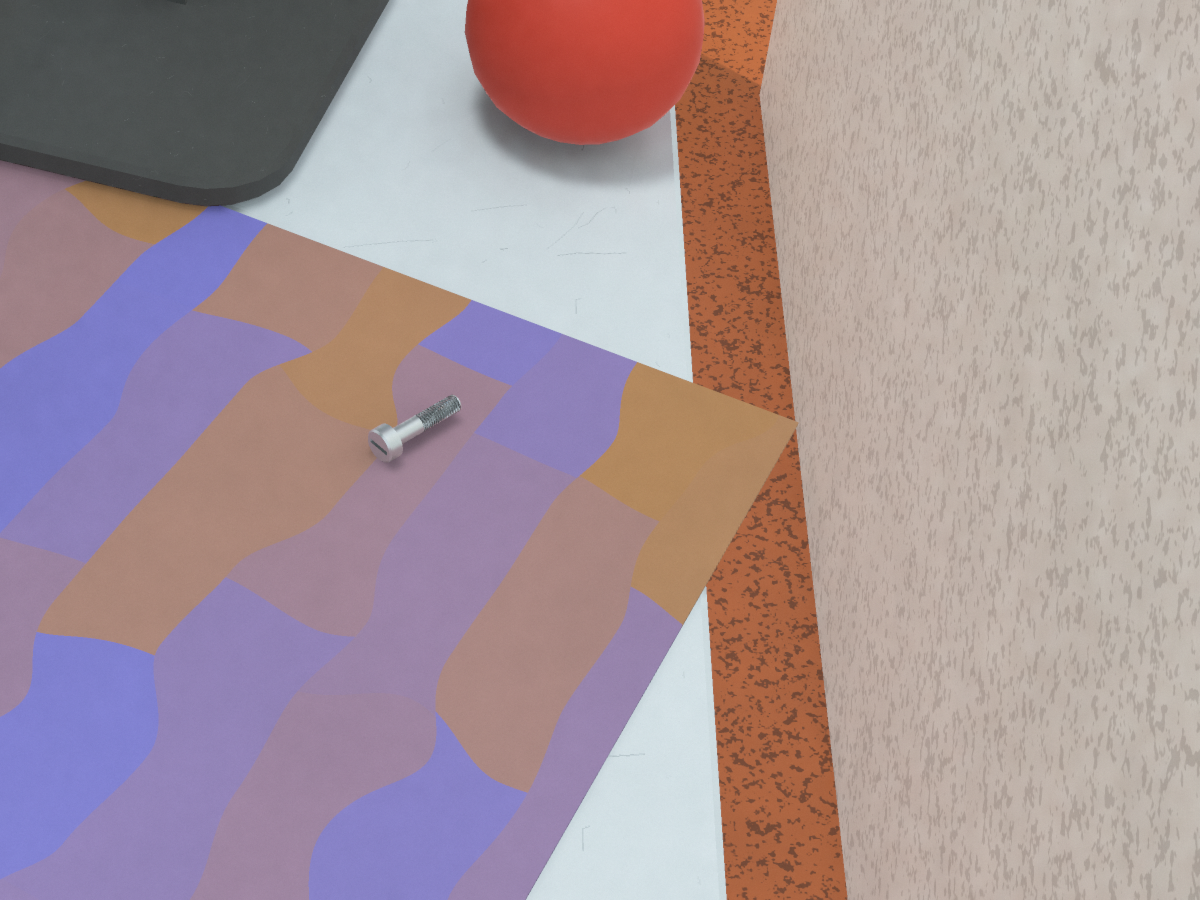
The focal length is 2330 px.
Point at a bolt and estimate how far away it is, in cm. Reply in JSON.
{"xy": [394, 437], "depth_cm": 59.8}
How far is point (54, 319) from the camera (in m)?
0.629
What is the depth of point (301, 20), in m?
0.724
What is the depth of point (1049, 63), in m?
1.129
